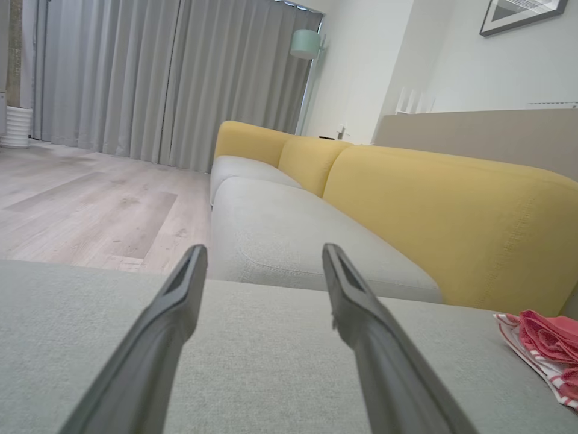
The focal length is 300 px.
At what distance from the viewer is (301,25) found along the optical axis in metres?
3.432

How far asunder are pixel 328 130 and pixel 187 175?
4.990 feet

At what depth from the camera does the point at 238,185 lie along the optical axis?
1.349 metres

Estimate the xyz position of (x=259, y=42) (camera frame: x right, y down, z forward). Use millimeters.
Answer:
(-334, -1970, 3358)

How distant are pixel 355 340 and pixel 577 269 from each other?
3.244ft

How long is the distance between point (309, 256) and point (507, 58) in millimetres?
1485

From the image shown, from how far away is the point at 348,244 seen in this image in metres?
0.816

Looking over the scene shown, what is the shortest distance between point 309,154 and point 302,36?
1.618 m

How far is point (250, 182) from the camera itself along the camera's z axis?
1.416 m

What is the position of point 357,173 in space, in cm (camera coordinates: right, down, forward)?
(32.0, -20.4, 142.9)

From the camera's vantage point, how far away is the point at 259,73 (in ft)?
11.290

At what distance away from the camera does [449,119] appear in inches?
54.61

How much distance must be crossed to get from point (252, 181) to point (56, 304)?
3.975ft

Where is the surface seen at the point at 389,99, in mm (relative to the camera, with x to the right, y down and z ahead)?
(623, -733, 1915)

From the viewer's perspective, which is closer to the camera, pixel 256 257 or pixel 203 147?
pixel 256 257

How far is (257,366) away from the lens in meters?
0.270

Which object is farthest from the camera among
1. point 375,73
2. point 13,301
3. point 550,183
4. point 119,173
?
point 119,173

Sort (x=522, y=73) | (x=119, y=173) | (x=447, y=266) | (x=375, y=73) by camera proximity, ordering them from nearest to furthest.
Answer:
(x=447, y=266)
(x=522, y=73)
(x=375, y=73)
(x=119, y=173)

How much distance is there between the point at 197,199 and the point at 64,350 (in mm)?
2129

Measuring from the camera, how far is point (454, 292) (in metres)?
0.798

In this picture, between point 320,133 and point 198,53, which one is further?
point 198,53

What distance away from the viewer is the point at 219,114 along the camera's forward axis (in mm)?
3441
